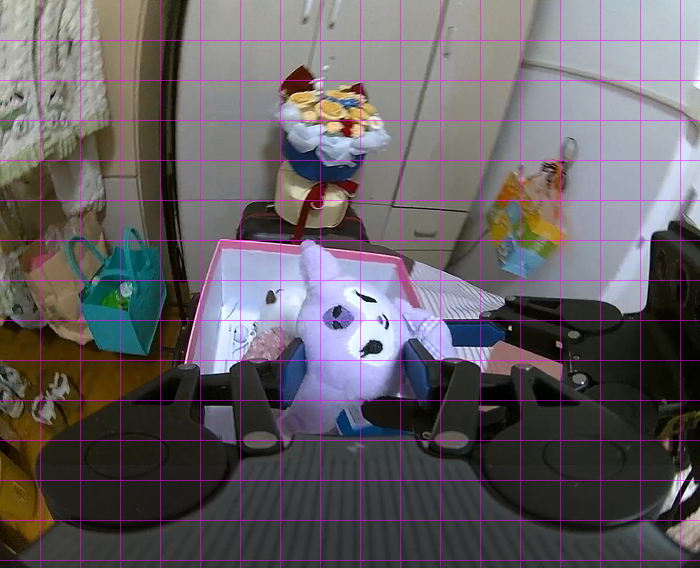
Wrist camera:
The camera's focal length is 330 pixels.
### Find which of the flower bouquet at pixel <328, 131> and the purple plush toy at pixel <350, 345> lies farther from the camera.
Of the flower bouquet at pixel <328, 131> and the purple plush toy at pixel <350, 345>, the camera is farther from the flower bouquet.

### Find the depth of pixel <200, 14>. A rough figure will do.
The distance from the camera to pixel <200, 14> comes out to 56 cm.

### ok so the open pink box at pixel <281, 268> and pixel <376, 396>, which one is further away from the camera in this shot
Depth comparison of the open pink box at pixel <281, 268> and pixel <376, 396>: the farther is the open pink box at pixel <281, 268>.

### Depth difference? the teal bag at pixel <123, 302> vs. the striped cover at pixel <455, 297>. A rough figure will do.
The range offset of the teal bag at pixel <123, 302> beyond the striped cover at pixel <455, 297> is 21 cm.

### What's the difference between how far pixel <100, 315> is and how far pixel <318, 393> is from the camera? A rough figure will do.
Depth-wise, pixel <100, 315> exceeds pixel <318, 393> by 52 cm.

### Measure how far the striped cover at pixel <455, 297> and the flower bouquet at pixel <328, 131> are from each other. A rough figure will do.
Taking depth into account, the striped cover at pixel <455, 297> and the flower bouquet at pixel <328, 131> are 41 cm apart.

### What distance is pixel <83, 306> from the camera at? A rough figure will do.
The camera is separated from pixel <83, 306> by 63 cm.

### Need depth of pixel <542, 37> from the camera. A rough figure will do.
The distance from the camera to pixel <542, 37> is 77 cm.

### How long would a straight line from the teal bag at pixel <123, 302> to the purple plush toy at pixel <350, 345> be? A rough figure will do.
The actual distance between the teal bag at pixel <123, 302> and the purple plush toy at pixel <350, 345> is close to 88 cm.

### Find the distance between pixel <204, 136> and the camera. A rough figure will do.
The range from the camera to pixel <204, 136> is 78 cm.

